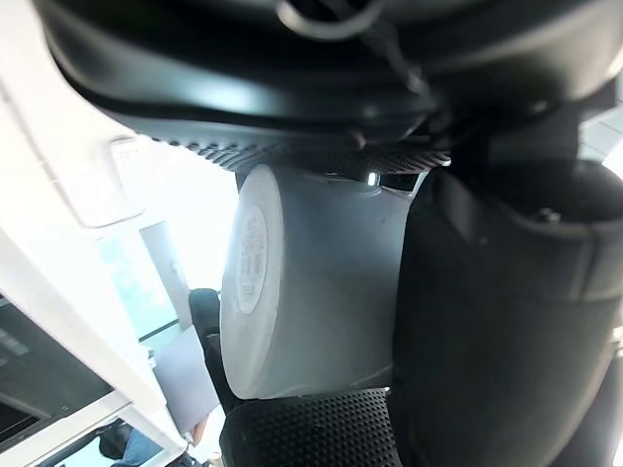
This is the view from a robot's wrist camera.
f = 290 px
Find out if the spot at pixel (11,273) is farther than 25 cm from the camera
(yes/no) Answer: yes
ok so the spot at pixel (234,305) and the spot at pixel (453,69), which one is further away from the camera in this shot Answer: spot at pixel (234,305)
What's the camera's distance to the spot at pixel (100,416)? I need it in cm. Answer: 67.6
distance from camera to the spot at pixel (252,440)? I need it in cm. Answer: 7.2
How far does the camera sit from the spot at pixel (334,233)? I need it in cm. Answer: 7.3
